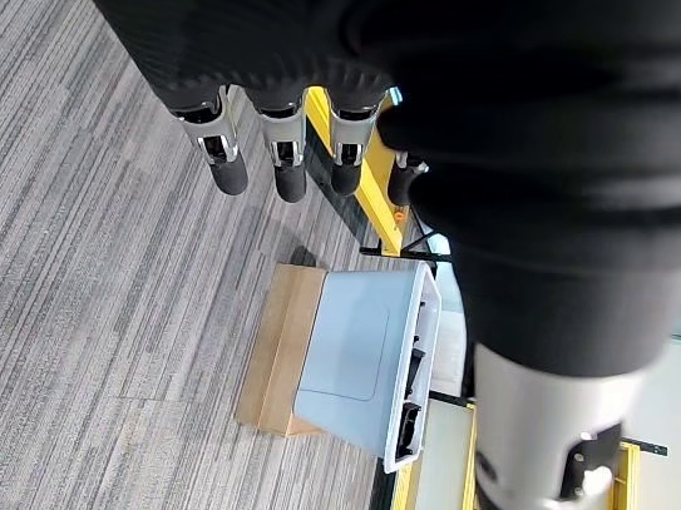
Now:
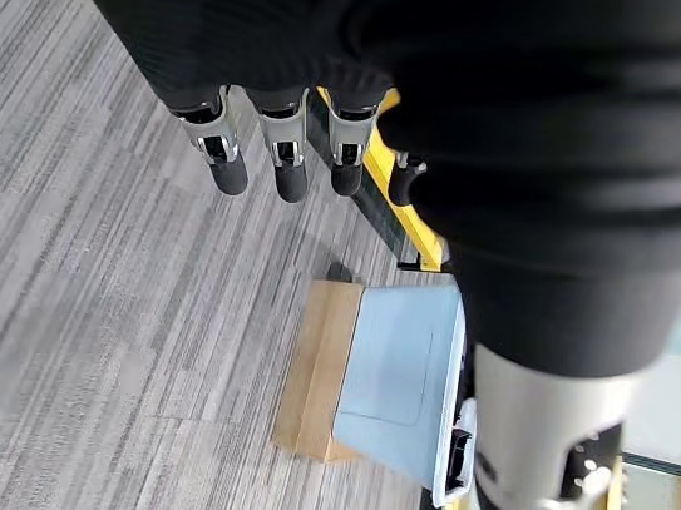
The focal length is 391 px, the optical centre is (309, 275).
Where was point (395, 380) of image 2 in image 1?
[353, 359]
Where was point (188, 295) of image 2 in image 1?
[152, 278]
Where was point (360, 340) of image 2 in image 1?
[322, 321]
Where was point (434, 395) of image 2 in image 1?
[388, 372]
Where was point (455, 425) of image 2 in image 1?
[407, 399]
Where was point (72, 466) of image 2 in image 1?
[35, 446]
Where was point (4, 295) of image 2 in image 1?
out of view
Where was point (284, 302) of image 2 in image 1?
[248, 285]
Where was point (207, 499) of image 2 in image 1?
[171, 474]
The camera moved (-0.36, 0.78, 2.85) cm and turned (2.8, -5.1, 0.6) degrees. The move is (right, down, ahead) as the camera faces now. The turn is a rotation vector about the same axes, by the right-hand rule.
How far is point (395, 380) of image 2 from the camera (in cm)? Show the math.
Match in image 1: (353, 359)
Lens distortion: small
Corrected for the turn = (353, 359) rotated by (-2.8, 5.1, -0.6) degrees = (390, 380)
Parallax in x = 390 - 395 = -5 px, too small to triangulate
Depth by eye ≈ 85.8 cm
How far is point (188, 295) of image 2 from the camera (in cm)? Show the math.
Match in image 1: (152, 278)
Lens distortion: small
Corrected for the turn = (152, 278) rotated by (-2.8, 5.1, -0.6) degrees = (191, 298)
Parallax in x = 191 - 188 = 3 px, too small to triangulate
Depth by eye ≈ 72.9 cm
